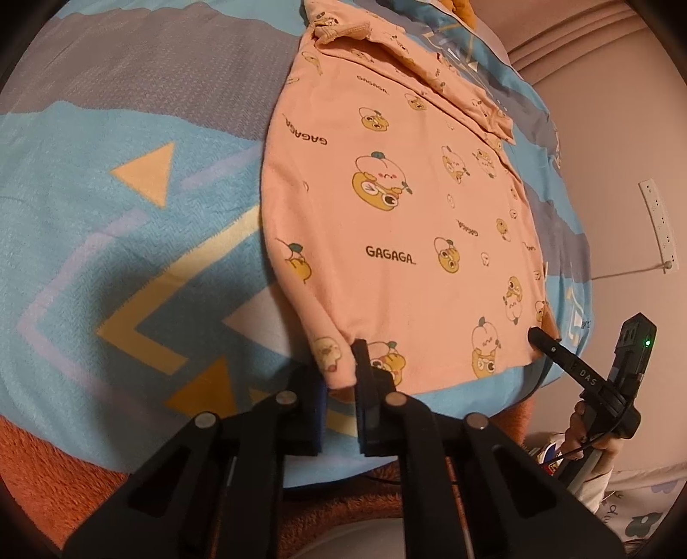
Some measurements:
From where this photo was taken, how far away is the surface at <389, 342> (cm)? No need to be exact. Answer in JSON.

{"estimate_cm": 13}

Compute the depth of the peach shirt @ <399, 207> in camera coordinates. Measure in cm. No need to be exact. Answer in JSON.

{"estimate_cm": 16}

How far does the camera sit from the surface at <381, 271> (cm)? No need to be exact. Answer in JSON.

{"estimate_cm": 14}

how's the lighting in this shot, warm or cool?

Warm, indoor lighting

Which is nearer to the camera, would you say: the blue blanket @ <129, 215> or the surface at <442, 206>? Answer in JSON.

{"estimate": "blue blanket @ <129, 215>"}

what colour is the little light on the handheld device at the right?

The little light is green.

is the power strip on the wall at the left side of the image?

No, it's on the right side.

